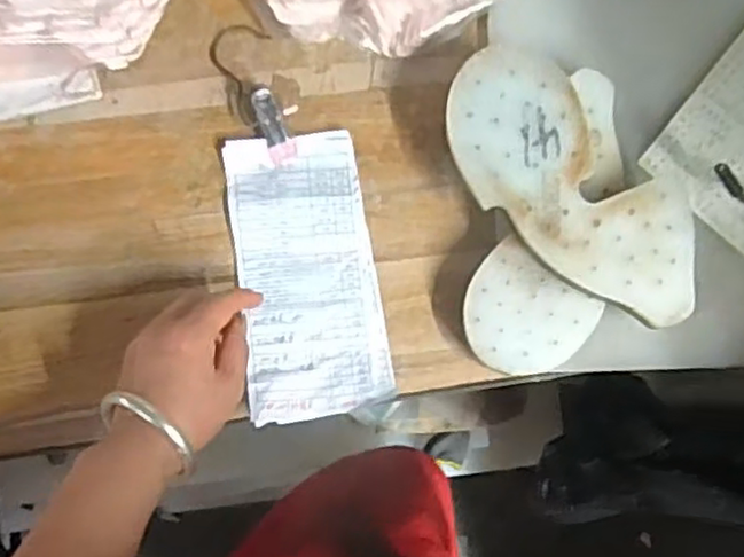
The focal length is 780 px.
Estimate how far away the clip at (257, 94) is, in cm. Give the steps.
Edges: (243, 25), (273, 164)
Physical size ≈ 10.0 cm
Size in pixels = √((273 - 243)² + (164 - 25)²) = 142 px
Depth = focal length × physical size / size in pixels = 780 × 10.0 / 142 = 54.9 cm
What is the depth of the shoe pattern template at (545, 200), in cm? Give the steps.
Edges: (476, 53), (676, 326)
Physical size ≈ 23.3 cm
Size in pixels = √((676 - 476)² + (326 - 53)²) = 338 px
Depth = focal length × physical size / size in pixels = 780 × 23.3 / 338 = 53.8 cm
